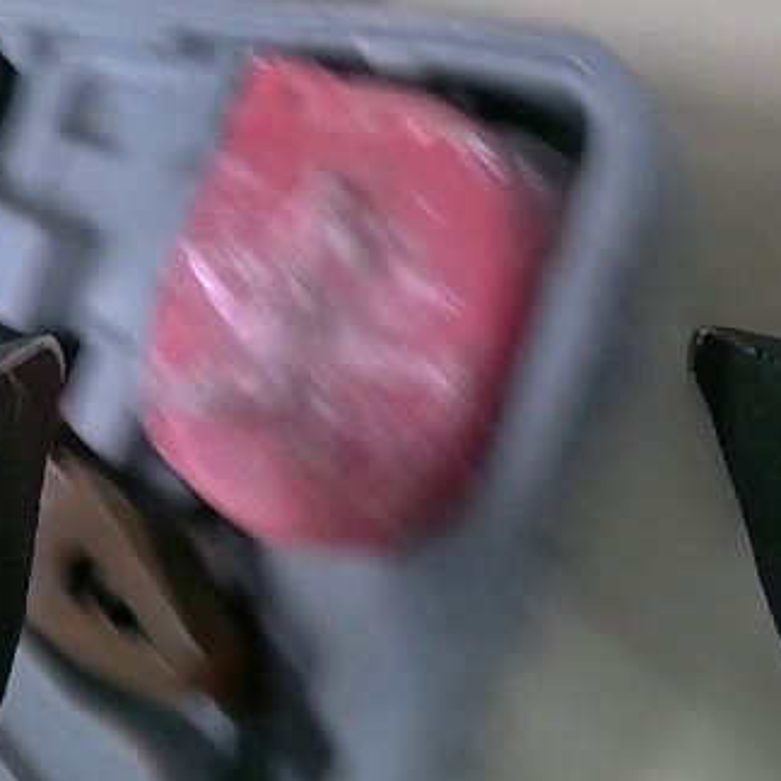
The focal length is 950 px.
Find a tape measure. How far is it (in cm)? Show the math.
Pixel: (341, 314)
Edges: (265, 539), (416, 91)
Size in the image = √((416 - 265)² + (539 - 91)²) = 473 px
Real size ≈ 5.5 cm
Depth = focal length × real size / size in the image = 950 × 5.5 / 473 = 11.0 cm
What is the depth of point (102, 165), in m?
0.171
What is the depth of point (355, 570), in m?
0.113
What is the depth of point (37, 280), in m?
0.175
